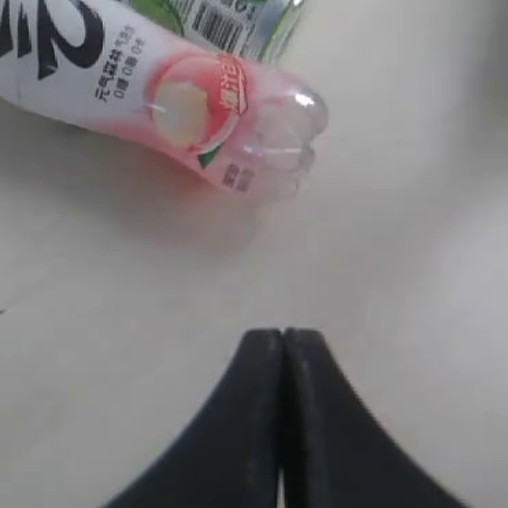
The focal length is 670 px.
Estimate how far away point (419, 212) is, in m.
0.397
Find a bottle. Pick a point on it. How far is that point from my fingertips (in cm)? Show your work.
Where the fingertips would meet: pixel (291, 379), depth ≈ 12.0 cm
Bottle: pixel (52, 44), depth ≈ 30.4 cm
Forward = object depth − fingertip depth = 30.4 − 12.0 = 18.4 cm
Right of the fingertips ≈ -10.5 cm
Down from the fingertips ≈ -10.2 cm
Total distance = √(forward² + right² + down²) = √(18.4² + (-10.5)² + (-10.2)²) = 23.5 cm
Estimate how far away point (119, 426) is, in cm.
29.2
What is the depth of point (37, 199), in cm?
33.2
